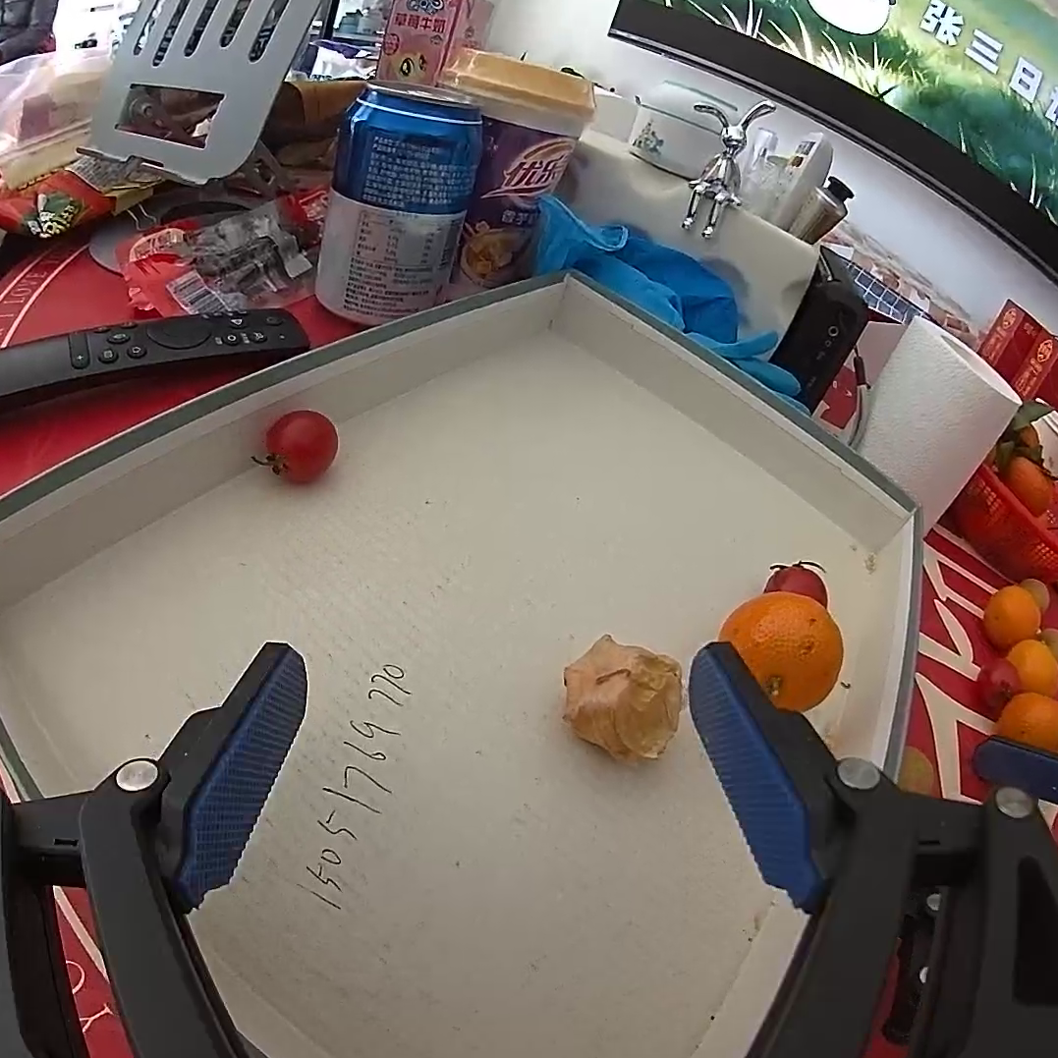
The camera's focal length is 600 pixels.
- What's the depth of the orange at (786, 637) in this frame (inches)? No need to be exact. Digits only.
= 6
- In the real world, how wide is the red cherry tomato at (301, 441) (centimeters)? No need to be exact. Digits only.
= 2
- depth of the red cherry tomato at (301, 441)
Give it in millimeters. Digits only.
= 169
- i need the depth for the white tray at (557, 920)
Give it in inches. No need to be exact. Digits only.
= 4
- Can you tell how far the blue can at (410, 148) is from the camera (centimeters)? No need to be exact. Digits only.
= 21
